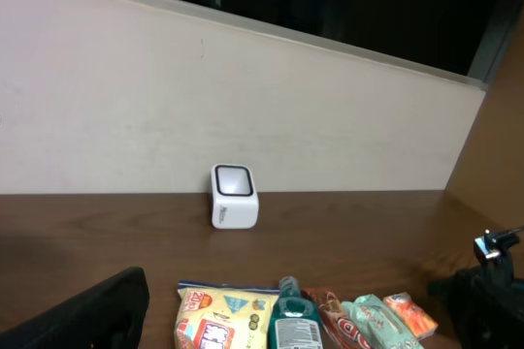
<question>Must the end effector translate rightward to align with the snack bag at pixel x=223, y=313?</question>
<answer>No</answer>
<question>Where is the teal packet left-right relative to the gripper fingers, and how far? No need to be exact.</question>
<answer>Right: 127 millimeters</answer>
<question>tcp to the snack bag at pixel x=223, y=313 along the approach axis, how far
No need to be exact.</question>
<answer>~194 millimeters</answer>
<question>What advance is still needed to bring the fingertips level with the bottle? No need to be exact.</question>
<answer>~219 millimeters</answer>
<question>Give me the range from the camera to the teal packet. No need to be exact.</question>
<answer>~435 millimeters</answer>
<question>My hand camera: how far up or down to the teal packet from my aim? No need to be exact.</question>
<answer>Down: 319 millimeters</answer>
